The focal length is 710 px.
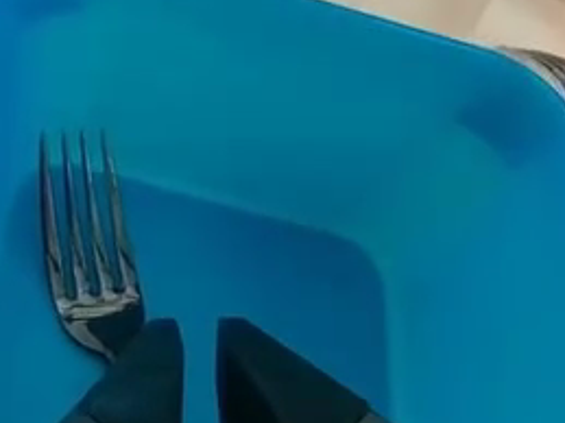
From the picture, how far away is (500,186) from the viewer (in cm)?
18.2

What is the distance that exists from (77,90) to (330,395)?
123mm

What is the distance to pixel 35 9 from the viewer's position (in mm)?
153

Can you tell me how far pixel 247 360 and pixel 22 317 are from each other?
3.63 inches

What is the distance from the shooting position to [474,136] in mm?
186

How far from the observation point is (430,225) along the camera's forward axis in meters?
0.20

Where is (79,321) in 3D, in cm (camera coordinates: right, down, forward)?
(-4.8, 2.6, 16.3)

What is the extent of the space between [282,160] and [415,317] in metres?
0.06

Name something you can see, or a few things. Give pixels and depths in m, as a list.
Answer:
- silver fork (83,238): 0.176 m
- bin (297,110): 0.186 m

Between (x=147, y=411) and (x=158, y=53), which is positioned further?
(x=158, y=53)

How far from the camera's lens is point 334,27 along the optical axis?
0.17 meters

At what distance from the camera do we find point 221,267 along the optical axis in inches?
7.56

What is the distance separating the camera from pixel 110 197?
7.35 inches

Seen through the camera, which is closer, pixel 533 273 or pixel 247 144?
pixel 533 273

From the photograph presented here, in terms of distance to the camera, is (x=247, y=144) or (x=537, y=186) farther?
(x=247, y=144)

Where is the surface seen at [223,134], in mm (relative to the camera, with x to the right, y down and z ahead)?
(-16, -21, 190)

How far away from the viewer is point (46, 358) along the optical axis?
0.16 meters

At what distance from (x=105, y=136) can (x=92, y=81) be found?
0.02 metres
